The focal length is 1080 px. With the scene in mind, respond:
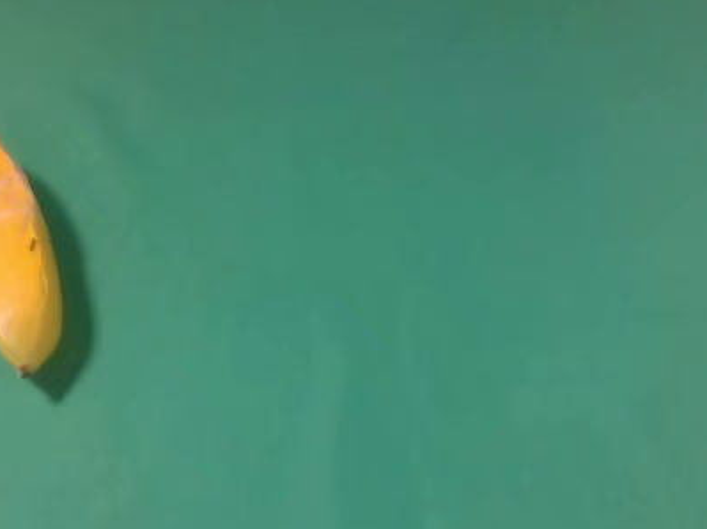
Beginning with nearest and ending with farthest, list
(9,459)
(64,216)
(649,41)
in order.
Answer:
(9,459)
(64,216)
(649,41)

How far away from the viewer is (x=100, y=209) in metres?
0.53

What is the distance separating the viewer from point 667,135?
576 millimetres

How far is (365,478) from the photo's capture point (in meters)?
0.43

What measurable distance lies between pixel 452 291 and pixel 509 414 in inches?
2.81

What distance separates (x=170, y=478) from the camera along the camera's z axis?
1.393 ft

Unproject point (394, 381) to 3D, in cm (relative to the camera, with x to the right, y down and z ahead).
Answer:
(1.8, 5.0, 46.2)

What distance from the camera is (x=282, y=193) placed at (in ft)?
1.77

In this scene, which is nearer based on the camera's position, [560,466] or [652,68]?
[560,466]

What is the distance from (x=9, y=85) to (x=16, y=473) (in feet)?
0.83

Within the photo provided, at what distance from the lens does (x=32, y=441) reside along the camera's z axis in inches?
17.12

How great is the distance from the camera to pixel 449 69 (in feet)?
2.00

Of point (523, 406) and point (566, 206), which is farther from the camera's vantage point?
point (566, 206)

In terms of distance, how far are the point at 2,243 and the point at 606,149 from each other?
30.3 centimetres

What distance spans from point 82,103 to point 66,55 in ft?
0.15

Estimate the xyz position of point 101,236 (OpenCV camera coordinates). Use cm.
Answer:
(-12.1, -1.4, 51.5)

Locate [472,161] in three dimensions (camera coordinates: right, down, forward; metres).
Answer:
(0.060, -0.052, 0.559)

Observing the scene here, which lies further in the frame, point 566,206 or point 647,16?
point 647,16

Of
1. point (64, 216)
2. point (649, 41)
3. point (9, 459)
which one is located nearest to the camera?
point (9, 459)

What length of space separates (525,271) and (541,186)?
59mm

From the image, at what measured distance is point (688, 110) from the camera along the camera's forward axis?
1.935 ft

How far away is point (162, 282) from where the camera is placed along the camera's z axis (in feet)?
1.63

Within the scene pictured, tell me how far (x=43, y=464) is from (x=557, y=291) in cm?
24.0
